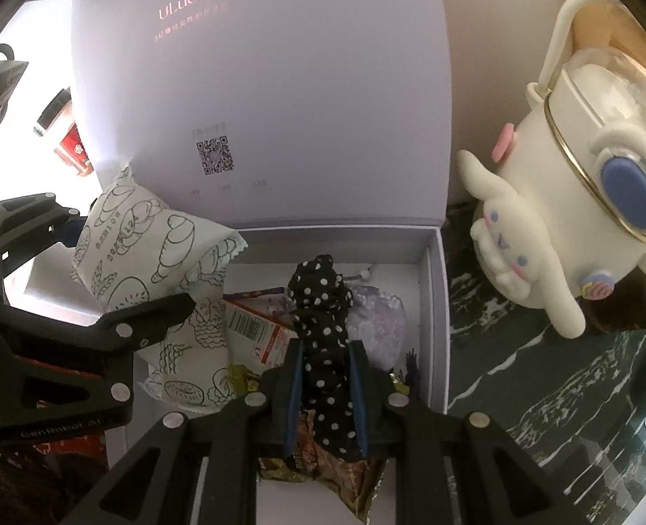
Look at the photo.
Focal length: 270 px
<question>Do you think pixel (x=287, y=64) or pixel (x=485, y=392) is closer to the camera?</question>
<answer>Pixel (x=287, y=64) and pixel (x=485, y=392) differ in depth, and the closer of them is pixel (x=287, y=64).</answer>
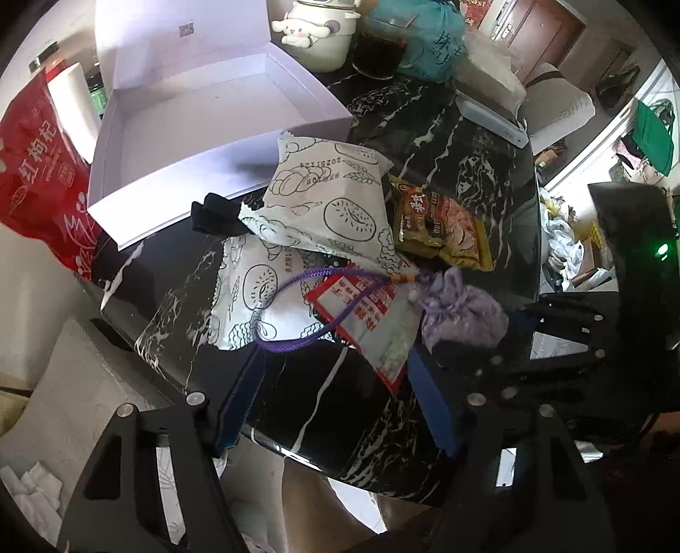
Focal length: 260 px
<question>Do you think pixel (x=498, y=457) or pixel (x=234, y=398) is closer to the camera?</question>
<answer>Pixel (x=498, y=457) and pixel (x=234, y=398) differ in depth, and the closer of them is pixel (x=498, y=457).</answer>
